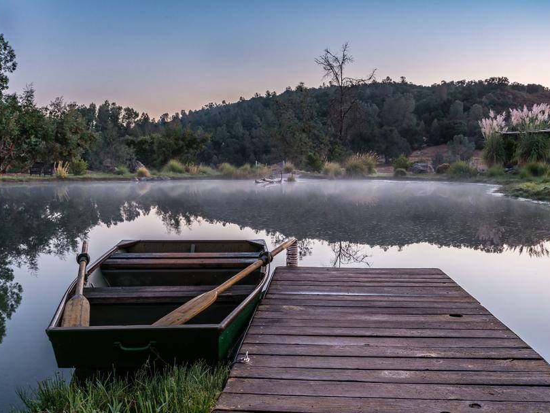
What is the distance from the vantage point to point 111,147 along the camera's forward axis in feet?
101

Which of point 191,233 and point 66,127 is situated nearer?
point 191,233

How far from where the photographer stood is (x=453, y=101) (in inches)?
1519

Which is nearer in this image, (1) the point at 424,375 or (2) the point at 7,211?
(1) the point at 424,375

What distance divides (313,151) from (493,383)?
27205 mm

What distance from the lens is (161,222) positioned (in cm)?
812

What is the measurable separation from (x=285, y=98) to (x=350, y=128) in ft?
42.8

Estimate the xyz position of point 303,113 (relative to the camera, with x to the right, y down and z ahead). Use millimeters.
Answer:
(2030, -6613, 31106)

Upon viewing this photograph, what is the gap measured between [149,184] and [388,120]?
86.4ft

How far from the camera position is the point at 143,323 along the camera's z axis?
3.00 metres

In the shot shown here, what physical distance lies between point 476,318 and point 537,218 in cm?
637

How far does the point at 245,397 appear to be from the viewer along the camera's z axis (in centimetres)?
179

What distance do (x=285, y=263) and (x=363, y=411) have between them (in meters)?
3.22

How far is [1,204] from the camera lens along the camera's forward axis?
10637 millimetres

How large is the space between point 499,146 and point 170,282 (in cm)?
1520

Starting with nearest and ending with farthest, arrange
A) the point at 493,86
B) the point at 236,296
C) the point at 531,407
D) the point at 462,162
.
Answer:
the point at 531,407 → the point at 236,296 → the point at 462,162 → the point at 493,86

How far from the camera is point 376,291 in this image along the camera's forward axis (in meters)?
3.38

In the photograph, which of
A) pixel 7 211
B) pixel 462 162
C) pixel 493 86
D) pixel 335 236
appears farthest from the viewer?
pixel 493 86

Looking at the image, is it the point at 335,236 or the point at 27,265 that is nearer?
the point at 27,265

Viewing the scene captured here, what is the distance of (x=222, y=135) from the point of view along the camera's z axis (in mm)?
40652

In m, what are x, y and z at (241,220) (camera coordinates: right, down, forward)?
(-0.62, 0.25, 8.18)

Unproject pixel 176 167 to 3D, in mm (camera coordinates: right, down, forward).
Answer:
(-5314, -2092, 23878)

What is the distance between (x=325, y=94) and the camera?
44289 millimetres
